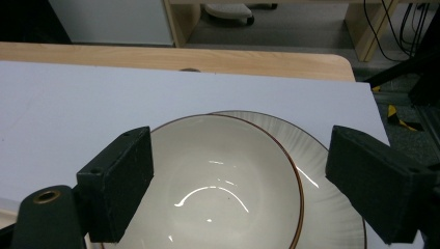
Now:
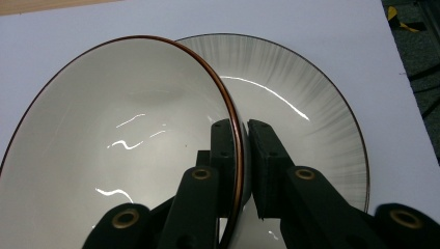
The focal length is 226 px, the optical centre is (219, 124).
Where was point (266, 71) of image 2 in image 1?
[288, 145]
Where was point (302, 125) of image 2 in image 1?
[314, 192]
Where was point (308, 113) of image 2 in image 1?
[319, 184]
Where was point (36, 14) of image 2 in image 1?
[108, 68]
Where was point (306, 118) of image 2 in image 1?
[318, 188]
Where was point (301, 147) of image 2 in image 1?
[312, 211]
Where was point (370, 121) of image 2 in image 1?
hidden
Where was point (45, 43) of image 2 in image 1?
[111, 91]
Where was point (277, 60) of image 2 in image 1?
[298, 140]
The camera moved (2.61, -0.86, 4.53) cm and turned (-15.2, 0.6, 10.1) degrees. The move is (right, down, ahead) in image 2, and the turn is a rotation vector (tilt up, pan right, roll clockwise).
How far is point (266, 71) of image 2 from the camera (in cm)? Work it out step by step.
Same point in image 1: (288, 145)
Lens distortion: small
Without the rotation = (288, 145) rotated by (15.2, -0.6, -10.1) degrees = (284, 72)
Parallax in x = 284 − 266 = 18 px
Pixels from centre = 284 − 219 = 65 px
Depth = (focal length × move right − pixels from centre × move ahead) / parallax = (226 × 2.61 − 65 × 4.53) / 18 = (589.86 − 294.45) / 18 = 295.41 / 18 = 16.4 cm
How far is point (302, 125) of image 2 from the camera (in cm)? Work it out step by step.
Same point in image 1: (314, 192)
Lens distortion: small
Without the rotation = (314, 192) rotated by (15.2, -0.6, -10.1) degrees = (313, 114)
Parallax in x = 313 − 302 = 11 px
Pixels from centre = 313 − 219 = 94 px
Depth = (focal length × move right − pixels from centre × move ahead) / parallax = (226 × 2.61 − 94 × 4.53) / 11 = (589.86 − 425.82) / 11 = 164.04 / 11 = 14.9 cm
